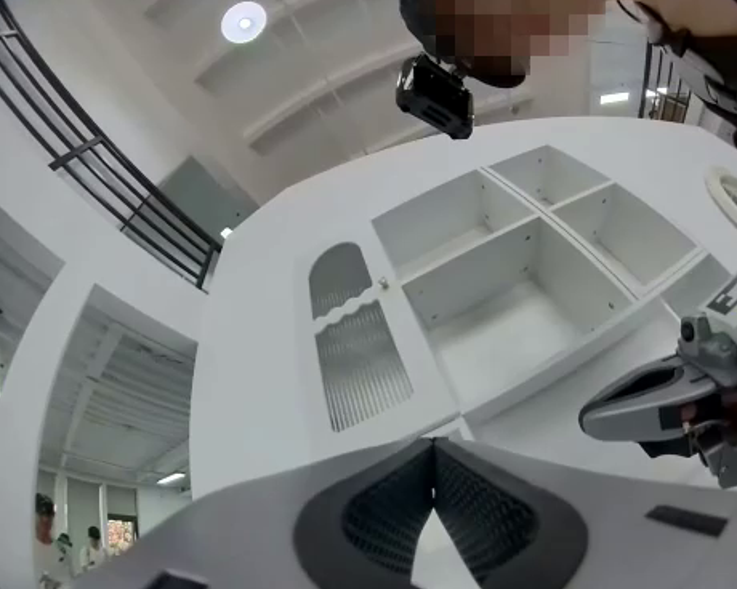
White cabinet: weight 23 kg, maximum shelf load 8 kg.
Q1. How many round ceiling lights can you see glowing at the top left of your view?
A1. There is one round ceiling light glowing there.

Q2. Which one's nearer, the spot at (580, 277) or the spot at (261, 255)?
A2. The spot at (580, 277).

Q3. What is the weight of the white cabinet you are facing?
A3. The white cabinet weighs 23 kg.

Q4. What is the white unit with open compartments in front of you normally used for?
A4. It is normally used for storing or displaying things.

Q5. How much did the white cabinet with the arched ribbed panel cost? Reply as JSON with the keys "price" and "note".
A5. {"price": null, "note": "The cabinet's price can't be told from the photo."}

